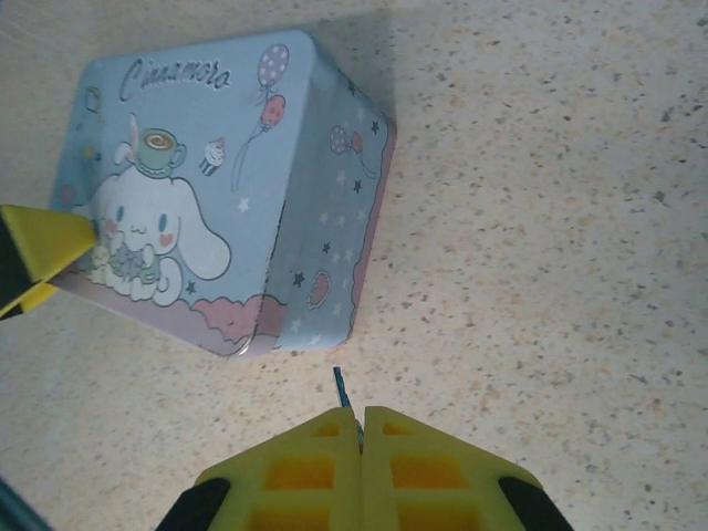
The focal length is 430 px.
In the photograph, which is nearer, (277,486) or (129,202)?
(277,486)

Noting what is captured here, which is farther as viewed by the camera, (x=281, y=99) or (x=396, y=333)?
(x=396, y=333)

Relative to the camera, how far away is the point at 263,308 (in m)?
0.160

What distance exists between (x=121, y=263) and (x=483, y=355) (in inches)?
6.75

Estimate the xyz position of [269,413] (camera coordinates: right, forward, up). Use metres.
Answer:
(-0.048, 0.241, -0.080)

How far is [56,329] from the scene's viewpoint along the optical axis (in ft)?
1.206

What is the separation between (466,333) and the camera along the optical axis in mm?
192

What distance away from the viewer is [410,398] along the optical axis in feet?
0.658

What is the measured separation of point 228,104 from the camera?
177mm

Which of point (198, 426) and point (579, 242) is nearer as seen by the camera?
point (579, 242)

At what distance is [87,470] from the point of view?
31.9 centimetres

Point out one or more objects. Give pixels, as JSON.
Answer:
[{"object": "key", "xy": [341, 387]}]

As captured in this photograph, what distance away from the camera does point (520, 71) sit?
194 mm

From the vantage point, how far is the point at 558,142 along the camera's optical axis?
7.19 inches

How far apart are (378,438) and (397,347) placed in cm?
13.3

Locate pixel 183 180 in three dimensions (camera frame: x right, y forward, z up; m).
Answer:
(-0.075, 0.187, 0.039)

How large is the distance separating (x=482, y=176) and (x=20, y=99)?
0.525 metres

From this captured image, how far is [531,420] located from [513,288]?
54 millimetres
